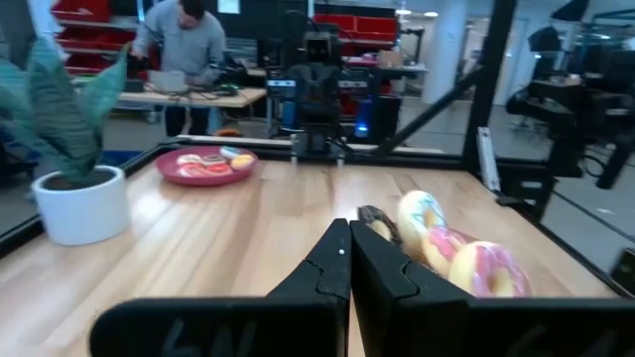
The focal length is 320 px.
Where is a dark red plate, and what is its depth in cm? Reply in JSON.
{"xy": [169, 168], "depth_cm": 61.5}
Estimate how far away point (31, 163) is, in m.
2.80
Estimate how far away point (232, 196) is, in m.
0.57
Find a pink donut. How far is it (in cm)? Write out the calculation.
Location: (486, 273)
Endpoints: (449, 269), (520, 269)
Apparent span = 520 − 449 = 71 px
Real span ≈ 6.7 cm
Distance from the camera = focal length × real span ÷ apparent span = 320 × 6.7 ÷ 71 = 30.2 cm
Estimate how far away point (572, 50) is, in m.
3.84
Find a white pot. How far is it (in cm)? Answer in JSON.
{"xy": [84, 214], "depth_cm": 39.7}
